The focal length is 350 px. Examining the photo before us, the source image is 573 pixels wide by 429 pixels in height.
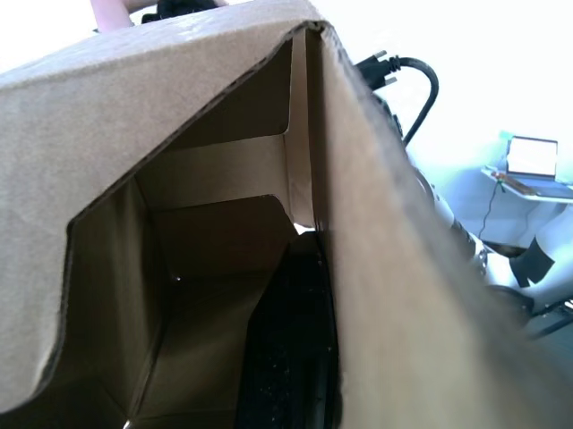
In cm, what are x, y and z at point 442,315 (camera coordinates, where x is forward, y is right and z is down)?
(3.5, 1.6, 1.0)

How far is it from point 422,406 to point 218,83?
0.157 feet

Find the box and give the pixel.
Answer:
[208,344]

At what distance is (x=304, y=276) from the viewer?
0.069m

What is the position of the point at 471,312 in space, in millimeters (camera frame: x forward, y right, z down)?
(33, 18, 10)

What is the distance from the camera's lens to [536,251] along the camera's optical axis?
0.338m

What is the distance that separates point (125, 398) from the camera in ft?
0.324

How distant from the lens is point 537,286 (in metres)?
0.336

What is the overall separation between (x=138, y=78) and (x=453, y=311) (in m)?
0.048

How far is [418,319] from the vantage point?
4.0 cm

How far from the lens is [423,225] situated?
0.130 ft

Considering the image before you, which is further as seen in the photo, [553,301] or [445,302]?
[553,301]

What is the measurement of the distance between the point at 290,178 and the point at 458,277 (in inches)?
4.65

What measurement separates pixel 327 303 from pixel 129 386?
0.074 metres

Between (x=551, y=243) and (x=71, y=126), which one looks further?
(x=551, y=243)

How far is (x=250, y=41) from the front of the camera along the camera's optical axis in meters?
0.048

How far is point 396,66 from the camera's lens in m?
0.214

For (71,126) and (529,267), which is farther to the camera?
(529,267)
